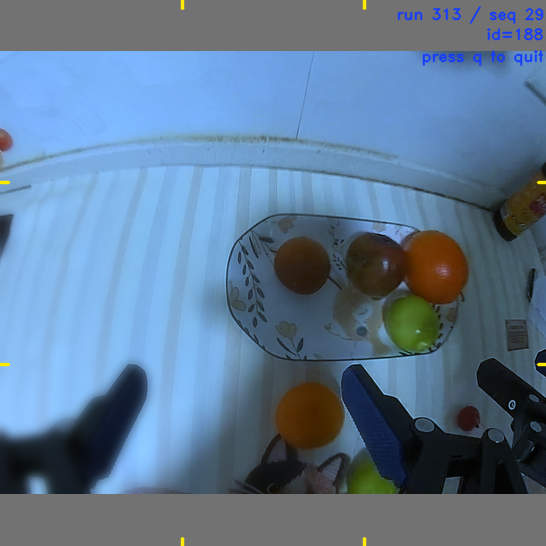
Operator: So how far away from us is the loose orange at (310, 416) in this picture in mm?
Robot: The depth is 215 millimeters.
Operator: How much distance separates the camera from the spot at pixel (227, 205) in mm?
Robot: Approximately 342 millimeters.
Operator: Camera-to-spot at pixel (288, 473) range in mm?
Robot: Roughly 232 millimeters.
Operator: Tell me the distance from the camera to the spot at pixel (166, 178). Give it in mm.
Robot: Depth: 350 millimeters.
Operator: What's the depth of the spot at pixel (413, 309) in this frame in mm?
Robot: Somewhere near 254 millimeters.
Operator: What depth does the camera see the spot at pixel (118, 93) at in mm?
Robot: I'd say 242 millimeters.
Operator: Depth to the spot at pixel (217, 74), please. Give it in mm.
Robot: Maybe 242 millimeters.
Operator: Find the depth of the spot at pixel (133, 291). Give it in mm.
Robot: Looks like 287 millimeters.
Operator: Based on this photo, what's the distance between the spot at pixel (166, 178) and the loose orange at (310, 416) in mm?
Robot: Close to 335 millimeters.
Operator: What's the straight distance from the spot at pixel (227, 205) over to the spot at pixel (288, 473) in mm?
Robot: I'd say 315 millimeters.
